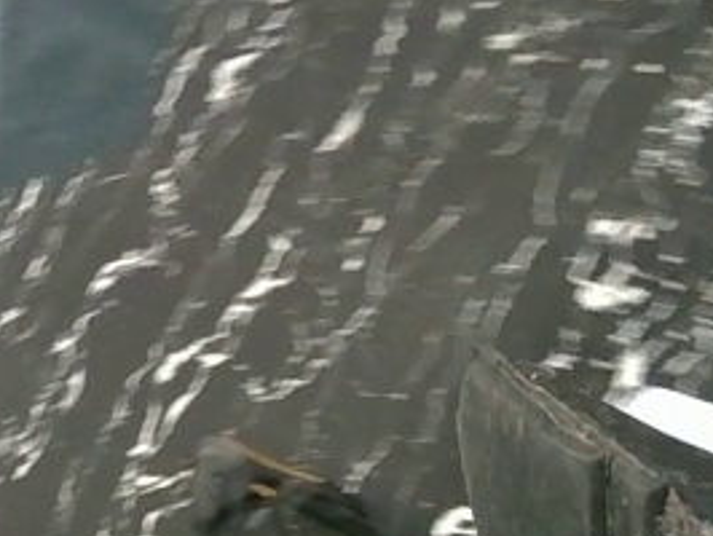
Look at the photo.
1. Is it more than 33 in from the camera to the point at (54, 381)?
no
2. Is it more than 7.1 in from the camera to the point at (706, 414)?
yes
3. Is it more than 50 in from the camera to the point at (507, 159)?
no
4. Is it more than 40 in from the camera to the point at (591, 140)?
no
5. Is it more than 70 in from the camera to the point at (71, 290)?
no
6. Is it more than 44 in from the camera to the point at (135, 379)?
no
